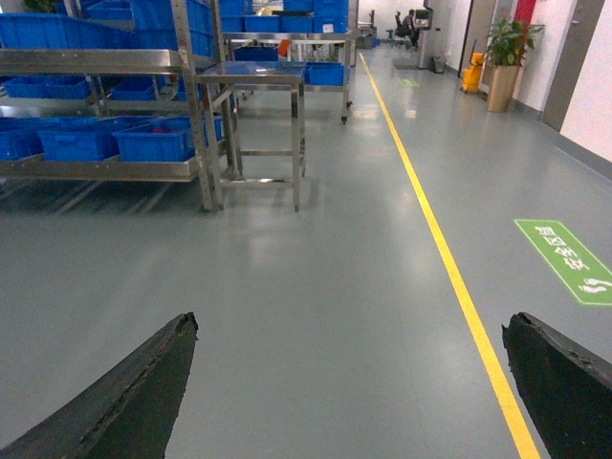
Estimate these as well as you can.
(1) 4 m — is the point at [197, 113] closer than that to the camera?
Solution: Yes
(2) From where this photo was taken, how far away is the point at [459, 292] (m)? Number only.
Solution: 1.69
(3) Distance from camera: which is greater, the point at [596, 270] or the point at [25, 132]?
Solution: point at [25, 132]
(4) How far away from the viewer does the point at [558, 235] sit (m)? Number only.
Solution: 2.13
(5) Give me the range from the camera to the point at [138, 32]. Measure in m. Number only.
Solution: 2.16
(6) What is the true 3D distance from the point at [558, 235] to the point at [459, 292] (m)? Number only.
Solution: 0.88
